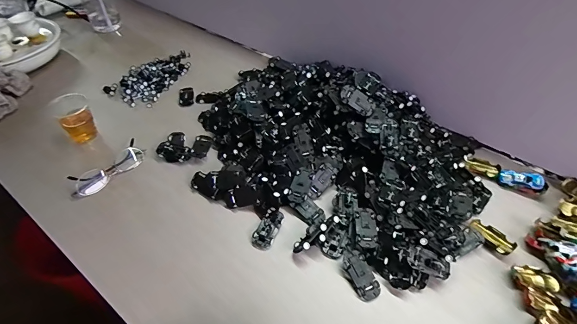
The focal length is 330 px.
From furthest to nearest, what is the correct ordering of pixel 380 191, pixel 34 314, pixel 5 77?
pixel 34 314
pixel 5 77
pixel 380 191

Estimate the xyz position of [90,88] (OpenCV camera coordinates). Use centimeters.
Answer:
(-43.8, -16.3, 72.2)

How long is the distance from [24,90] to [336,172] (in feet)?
2.219

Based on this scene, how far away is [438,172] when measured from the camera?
0.541 m

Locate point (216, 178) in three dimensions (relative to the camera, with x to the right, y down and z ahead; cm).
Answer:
(-11.7, 2.7, 53.2)

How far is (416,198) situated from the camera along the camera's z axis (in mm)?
503

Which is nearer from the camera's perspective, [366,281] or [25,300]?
[366,281]

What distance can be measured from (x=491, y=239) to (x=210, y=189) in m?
0.434

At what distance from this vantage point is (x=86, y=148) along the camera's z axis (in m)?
0.616

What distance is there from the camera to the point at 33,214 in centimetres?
49.9

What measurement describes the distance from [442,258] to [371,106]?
26.1 centimetres

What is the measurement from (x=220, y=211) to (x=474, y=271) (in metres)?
0.378

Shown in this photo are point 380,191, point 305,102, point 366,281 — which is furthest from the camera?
point 305,102

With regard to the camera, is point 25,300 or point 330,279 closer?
point 330,279

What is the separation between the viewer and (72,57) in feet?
2.645

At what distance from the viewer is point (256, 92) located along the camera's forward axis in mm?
625

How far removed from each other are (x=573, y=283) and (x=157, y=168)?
641mm

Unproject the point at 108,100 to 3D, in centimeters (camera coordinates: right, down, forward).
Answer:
(-39.4, -13.5, 71.4)

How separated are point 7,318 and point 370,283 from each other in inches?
41.29

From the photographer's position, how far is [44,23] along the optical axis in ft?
2.586

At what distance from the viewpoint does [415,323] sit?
40.9 cm

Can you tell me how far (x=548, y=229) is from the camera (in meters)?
0.485

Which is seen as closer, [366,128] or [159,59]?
[366,128]
